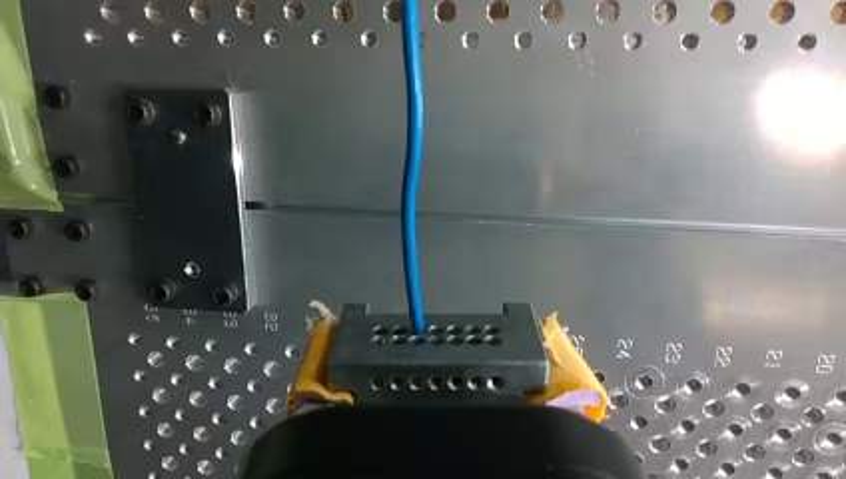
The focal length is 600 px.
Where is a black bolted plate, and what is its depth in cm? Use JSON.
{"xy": [184, 200], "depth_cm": 26.6}
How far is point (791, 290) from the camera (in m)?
0.241
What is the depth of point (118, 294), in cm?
29.0
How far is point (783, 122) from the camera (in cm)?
22.3
